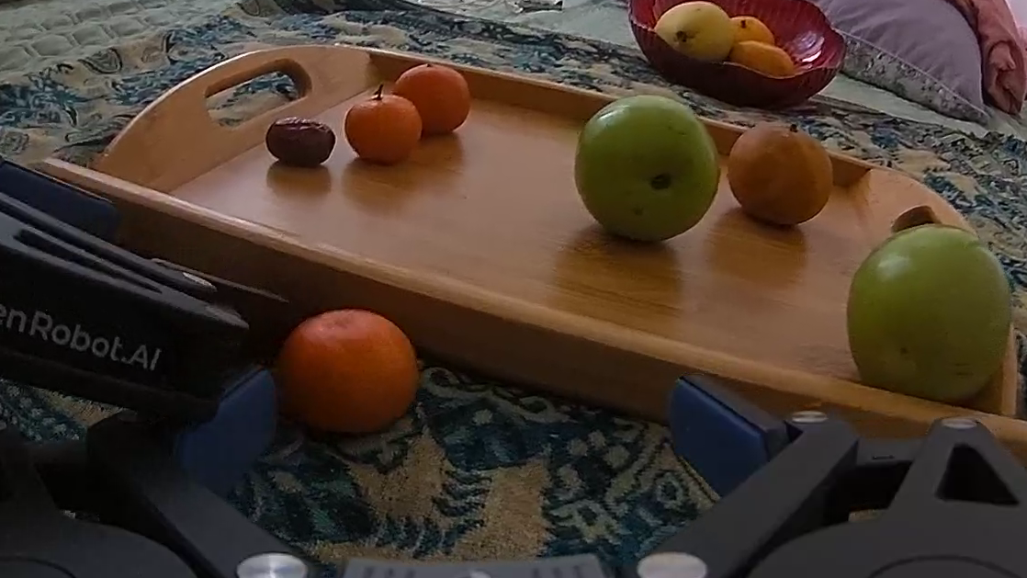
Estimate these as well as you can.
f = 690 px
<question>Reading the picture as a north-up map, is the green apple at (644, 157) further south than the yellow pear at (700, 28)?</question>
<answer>yes</answer>
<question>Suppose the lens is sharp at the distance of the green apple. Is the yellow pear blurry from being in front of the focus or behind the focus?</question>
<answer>behind the focus</answer>
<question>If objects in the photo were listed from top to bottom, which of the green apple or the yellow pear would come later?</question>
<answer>the green apple</answer>
